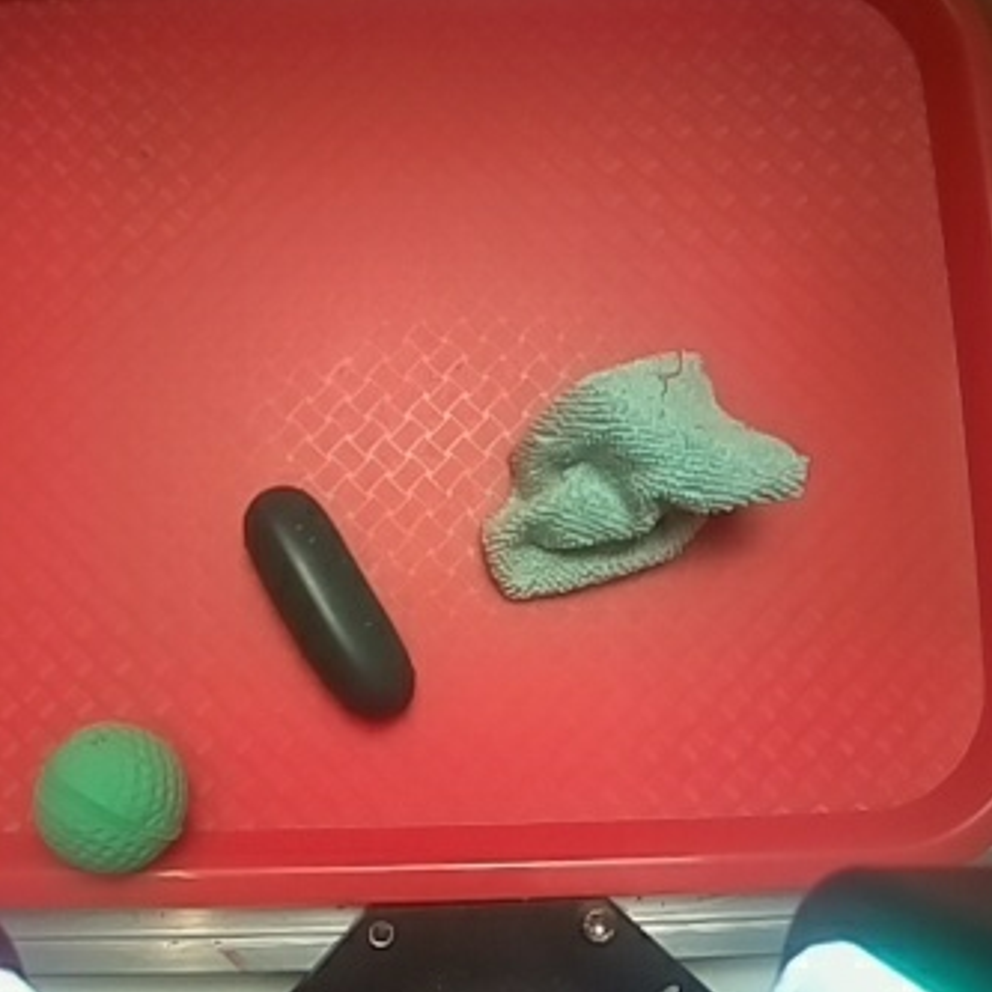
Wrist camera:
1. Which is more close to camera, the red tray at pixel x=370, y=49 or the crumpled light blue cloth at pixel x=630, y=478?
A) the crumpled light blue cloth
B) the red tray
A) the crumpled light blue cloth
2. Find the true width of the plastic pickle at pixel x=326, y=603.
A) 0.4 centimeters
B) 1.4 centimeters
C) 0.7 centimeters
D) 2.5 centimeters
D) 2.5 centimeters
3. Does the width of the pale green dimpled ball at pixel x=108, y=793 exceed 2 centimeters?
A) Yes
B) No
A) Yes
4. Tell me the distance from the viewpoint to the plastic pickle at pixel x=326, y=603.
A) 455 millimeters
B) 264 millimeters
B) 264 millimeters
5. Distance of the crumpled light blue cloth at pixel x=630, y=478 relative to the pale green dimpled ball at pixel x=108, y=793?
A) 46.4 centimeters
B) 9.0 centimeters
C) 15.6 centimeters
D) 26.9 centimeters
C) 15.6 centimeters
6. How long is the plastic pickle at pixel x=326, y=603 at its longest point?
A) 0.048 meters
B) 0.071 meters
B) 0.071 meters
